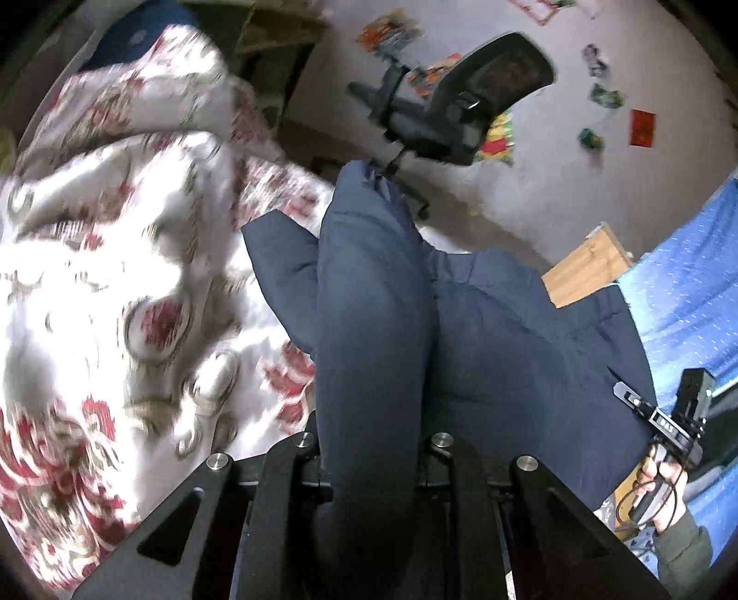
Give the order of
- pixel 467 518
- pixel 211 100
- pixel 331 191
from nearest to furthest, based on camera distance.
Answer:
pixel 467 518
pixel 211 100
pixel 331 191

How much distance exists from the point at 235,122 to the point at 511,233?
2.211 meters

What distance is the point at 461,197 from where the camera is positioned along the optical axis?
1845 mm

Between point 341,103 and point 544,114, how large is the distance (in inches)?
50.77

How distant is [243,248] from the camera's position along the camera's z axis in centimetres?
31.0

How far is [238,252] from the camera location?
11.89 inches

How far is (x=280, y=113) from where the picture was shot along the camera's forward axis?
1.086 m

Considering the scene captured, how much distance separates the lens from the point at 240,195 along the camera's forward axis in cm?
33.3

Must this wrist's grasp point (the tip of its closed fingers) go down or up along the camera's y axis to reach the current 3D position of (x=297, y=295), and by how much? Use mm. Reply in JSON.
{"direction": "up", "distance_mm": 46}

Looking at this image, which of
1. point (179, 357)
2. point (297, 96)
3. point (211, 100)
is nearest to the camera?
point (179, 357)

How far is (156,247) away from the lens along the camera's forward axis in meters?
0.184

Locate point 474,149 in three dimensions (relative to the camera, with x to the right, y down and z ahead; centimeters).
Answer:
(38.0, -58.8, 86.9)

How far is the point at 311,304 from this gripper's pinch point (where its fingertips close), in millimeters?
90

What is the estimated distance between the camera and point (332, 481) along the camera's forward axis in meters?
0.070

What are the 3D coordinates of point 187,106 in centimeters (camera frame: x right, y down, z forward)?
(-25.3, -28.1, 25.2)

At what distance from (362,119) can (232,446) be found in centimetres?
176.9

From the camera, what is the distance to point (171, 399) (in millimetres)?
162

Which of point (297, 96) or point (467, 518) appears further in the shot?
point (297, 96)

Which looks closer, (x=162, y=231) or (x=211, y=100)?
(x=162, y=231)

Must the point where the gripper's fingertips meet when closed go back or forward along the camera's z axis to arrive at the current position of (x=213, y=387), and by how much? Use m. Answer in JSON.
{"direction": "forward", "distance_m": 0.067}

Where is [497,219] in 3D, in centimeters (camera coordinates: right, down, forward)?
(98.0, -70.2, 195.1)

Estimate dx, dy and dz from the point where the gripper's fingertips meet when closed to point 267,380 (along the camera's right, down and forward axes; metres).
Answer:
(-0.092, 0.028, 0.106)

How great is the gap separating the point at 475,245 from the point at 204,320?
162.4 cm

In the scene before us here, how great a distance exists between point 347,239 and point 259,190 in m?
0.275

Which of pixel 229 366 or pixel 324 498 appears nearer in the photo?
pixel 324 498

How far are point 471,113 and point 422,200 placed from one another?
62.8 cm

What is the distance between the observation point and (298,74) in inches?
45.39
